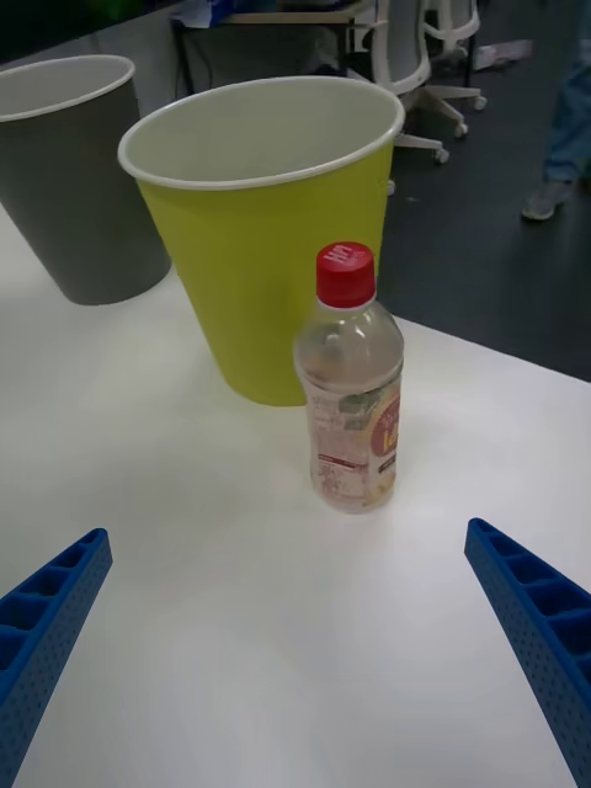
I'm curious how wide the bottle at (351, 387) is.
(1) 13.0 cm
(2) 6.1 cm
2
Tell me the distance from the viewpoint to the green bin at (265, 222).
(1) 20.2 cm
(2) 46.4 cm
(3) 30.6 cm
3
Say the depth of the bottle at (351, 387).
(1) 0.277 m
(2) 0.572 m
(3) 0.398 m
1
